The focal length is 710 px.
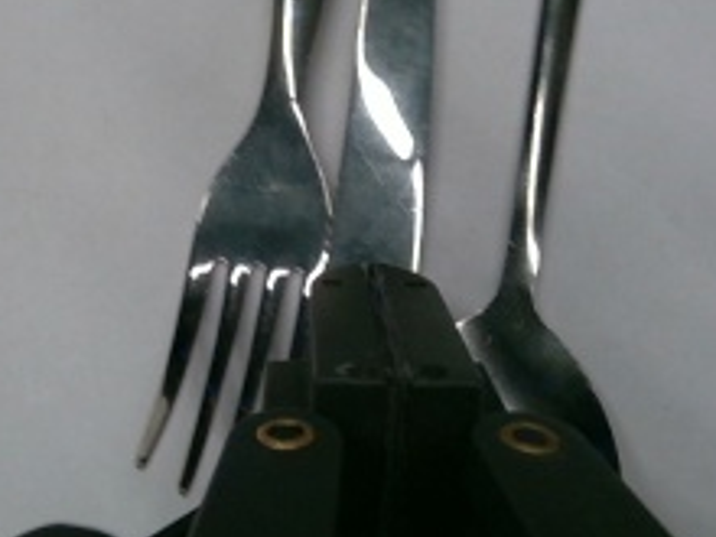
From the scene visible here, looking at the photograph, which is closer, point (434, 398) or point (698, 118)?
point (434, 398)

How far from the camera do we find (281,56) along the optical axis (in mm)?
131

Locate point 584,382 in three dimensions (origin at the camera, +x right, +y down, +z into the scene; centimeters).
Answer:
(3.6, 1.8, 11.6)

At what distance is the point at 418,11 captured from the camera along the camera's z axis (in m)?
0.134

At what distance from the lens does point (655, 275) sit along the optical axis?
0.122 m

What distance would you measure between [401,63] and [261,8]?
0.099 ft

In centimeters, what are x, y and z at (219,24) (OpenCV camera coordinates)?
(-2.7, -4.7, 13.5)

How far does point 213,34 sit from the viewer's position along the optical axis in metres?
0.134

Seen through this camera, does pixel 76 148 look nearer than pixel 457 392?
No

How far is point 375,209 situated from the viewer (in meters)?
0.122

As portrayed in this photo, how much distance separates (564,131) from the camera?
0.131m

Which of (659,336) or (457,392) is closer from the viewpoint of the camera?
(457,392)

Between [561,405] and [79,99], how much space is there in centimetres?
10.0

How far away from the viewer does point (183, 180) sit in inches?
4.89

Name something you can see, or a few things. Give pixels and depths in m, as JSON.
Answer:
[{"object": "metal spoon", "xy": [551, 73], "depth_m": 0.135}, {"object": "wooden-handled fork", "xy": [265, 203], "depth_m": 0.122}, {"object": "wooden-handled knife", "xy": [388, 86], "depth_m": 0.130}]

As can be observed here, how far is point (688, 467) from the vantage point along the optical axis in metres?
0.112

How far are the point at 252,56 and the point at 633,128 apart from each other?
0.232ft

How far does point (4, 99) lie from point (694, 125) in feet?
0.416
